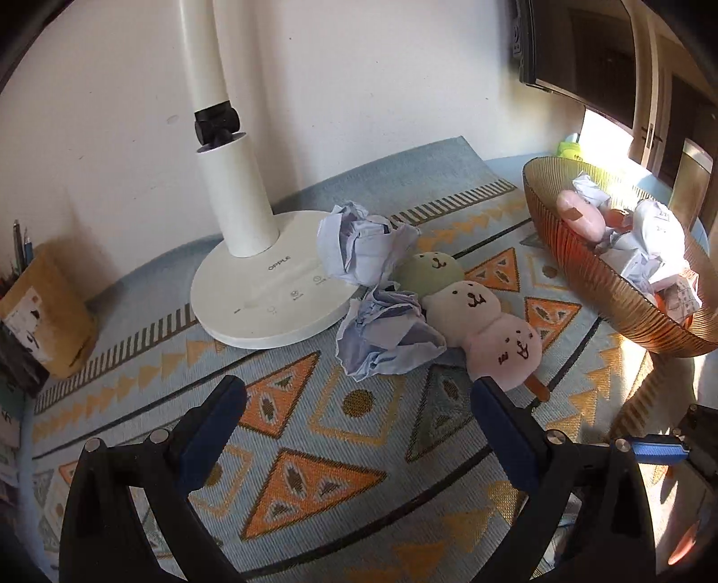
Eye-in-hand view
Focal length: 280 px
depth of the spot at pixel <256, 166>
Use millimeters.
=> 189 millimeters, roughly.
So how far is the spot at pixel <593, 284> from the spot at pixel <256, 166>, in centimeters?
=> My estimate is 25 centimeters.
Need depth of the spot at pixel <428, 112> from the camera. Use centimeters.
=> That's 30 centimeters.
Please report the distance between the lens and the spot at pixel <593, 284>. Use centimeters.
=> It's about 12 centimeters away.
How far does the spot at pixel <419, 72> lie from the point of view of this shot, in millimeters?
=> Close to 251 millimeters.
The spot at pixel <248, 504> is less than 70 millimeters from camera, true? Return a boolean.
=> False
